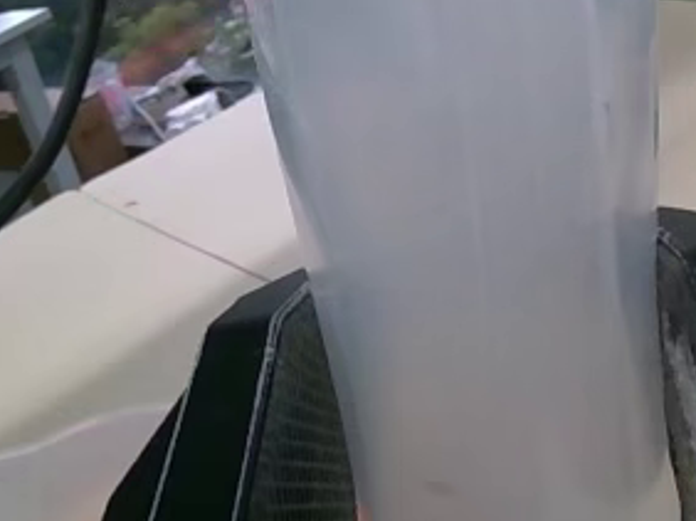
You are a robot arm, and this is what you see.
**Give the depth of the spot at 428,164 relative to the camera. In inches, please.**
The distance between the lens and the spot at 428,164 is 3.1 in.

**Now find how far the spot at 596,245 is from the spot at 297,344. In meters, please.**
The estimated distance from the spot at 596,245 to the spot at 297,344 is 0.027 m.

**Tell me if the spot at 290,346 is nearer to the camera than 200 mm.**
Yes.

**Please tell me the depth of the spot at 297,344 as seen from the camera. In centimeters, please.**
The z-distance from the camera to the spot at 297,344 is 8.6 cm.

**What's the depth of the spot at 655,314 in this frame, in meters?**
The spot at 655,314 is at a depth of 0.085 m.

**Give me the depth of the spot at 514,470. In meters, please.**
The spot at 514,470 is at a depth of 0.088 m.

